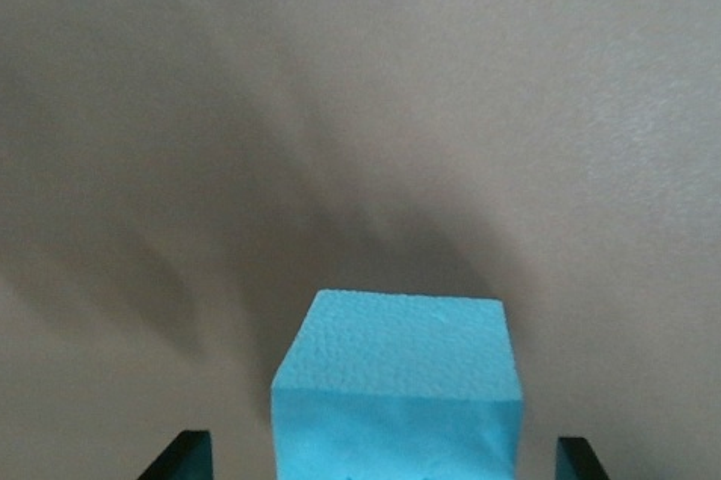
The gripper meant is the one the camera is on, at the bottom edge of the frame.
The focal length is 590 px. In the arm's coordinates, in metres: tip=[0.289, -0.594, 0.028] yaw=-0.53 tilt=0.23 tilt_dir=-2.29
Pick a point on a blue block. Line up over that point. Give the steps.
Blue block: at (398, 443)
Going straight down, the gripper lands at: (385, 465)
Offset right in the image ≈ 0.007 m
Offset up in the image ≈ 0.028 m
Image right, in the arm's axes = (cos(yaw), sin(yaw)) = (cos(-0.53), sin(-0.53)) = (0.863, -0.506)
Image up, in the arm's axes = (-sin(yaw), cos(yaw)) = (0.506, 0.863)
Move = offset right × image right + offset up × image up = 0.007 × (0.863, -0.506) + 0.028 × (0.506, 0.863) = (0.020, 0.021) m
Target = tip + move = (0.289, -0.594) + (0.020, 0.021) = (0.309, -0.573) m
Distance to move = √(0.020² + 0.021²) = 0.029 m
Lined up before moving (within 0.02 m)? 0.029 ≥ 0.02, so no
